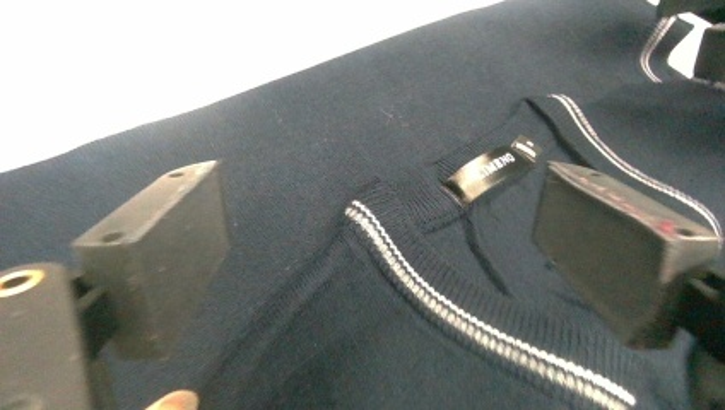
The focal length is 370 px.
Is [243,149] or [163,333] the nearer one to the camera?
[163,333]

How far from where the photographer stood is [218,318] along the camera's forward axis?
5.20 inches

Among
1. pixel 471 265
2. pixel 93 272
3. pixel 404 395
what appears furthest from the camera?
pixel 471 265

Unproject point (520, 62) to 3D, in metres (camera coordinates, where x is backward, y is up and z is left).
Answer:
(-0.258, 0.100, -0.110)

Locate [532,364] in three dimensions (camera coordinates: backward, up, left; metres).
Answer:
(-0.140, -0.061, -0.065)

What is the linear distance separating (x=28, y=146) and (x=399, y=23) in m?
0.23

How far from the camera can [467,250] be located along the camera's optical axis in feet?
0.56

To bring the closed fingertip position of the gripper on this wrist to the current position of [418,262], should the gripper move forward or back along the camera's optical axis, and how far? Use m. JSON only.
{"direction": "forward", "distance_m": 0.052}

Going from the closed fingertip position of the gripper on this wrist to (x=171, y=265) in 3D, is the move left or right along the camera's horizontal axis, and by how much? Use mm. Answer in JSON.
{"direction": "left", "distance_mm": 43}

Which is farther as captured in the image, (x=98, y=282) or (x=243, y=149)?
(x=243, y=149)

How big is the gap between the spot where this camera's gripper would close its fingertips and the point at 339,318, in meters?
0.06

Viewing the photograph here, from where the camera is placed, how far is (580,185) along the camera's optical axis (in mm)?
83

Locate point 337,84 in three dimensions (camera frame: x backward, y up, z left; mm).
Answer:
(-206, 67, 14)

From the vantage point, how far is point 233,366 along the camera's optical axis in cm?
12.5

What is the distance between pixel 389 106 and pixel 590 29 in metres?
0.19

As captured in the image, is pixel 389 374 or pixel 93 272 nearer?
pixel 93 272

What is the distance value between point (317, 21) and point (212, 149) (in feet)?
0.45

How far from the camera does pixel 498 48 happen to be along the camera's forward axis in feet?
0.85

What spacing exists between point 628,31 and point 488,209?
0.720 feet

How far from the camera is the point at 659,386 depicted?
0.15m

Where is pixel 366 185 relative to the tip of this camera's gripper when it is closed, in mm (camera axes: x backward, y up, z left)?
(-70, 5, 3)

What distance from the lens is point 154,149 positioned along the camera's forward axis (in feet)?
0.52

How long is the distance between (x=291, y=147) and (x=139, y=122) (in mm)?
75

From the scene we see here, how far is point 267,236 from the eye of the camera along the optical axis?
0.15m

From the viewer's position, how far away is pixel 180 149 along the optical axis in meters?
0.16

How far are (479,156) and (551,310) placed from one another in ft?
0.27

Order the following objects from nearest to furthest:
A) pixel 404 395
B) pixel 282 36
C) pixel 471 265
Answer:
1. pixel 404 395
2. pixel 471 265
3. pixel 282 36
